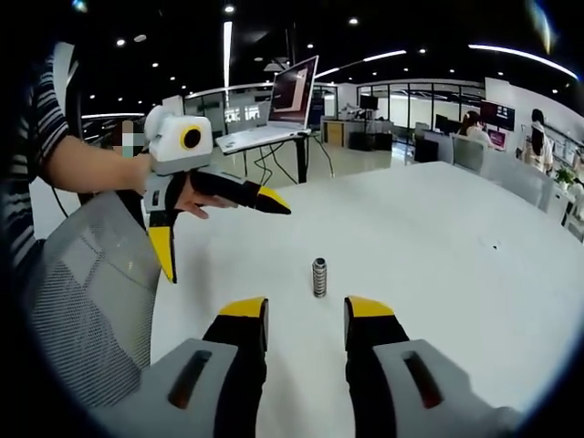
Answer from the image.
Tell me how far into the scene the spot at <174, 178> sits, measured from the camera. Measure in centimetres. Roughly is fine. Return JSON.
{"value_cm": 18}
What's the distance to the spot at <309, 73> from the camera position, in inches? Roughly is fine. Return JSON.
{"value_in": 18}
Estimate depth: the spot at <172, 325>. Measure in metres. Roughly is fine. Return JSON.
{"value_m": 0.18}
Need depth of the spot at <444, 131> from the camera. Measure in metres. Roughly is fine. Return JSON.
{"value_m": 3.47}
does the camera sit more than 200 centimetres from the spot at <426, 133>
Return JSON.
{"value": true}
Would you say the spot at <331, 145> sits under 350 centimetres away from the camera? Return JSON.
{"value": false}
